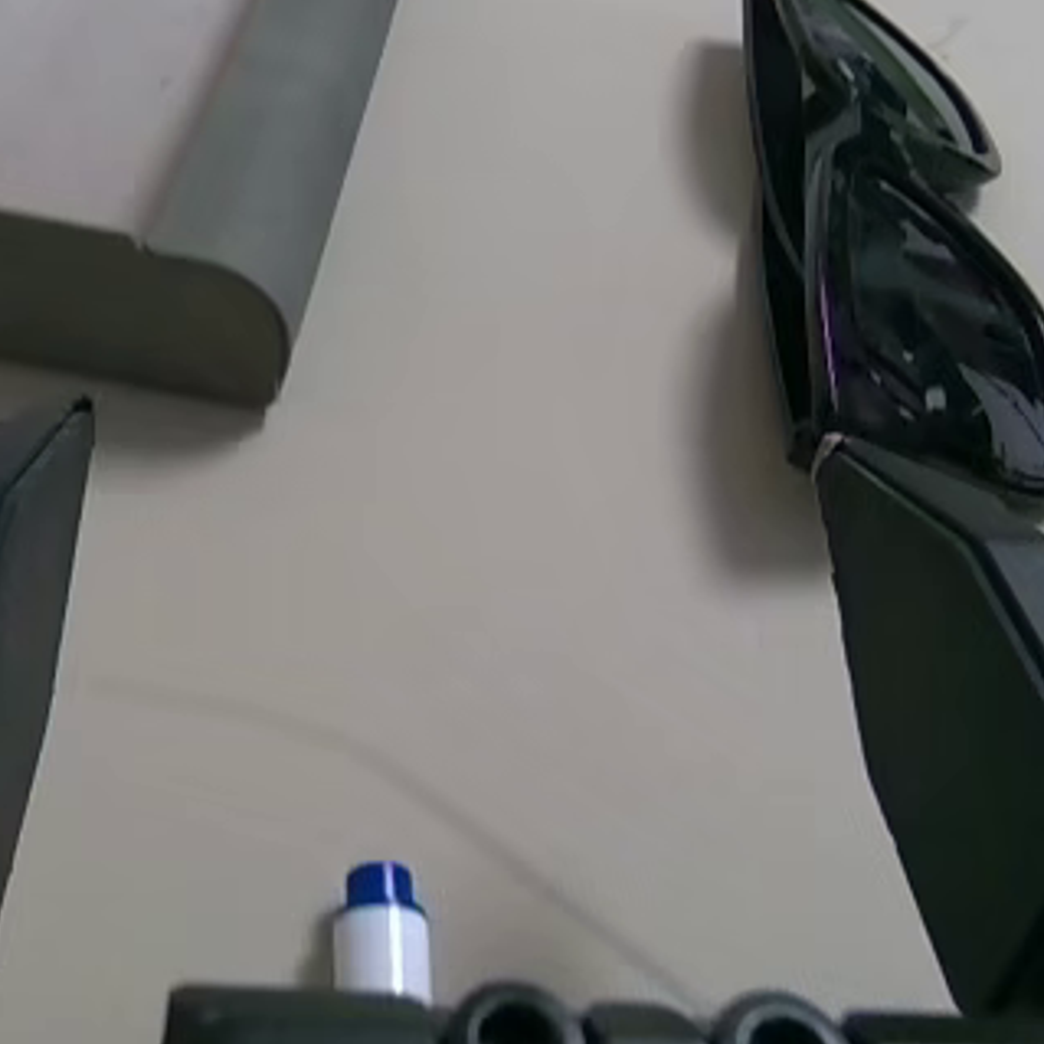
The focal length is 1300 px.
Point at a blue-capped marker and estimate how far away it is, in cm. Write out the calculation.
Pixel: (378, 931)
Edge pixels: (332, 932), (427, 932)
Apparent size = 427 − 332 = 95 px
Actual size ≈ 1.0 cm
Depth = focal length × actual size ÷ apparent size = 1300 × 1.0 ÷ 95 = 13.7 cm
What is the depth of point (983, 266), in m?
0.222
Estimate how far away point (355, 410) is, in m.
0.201
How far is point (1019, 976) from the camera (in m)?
0.087
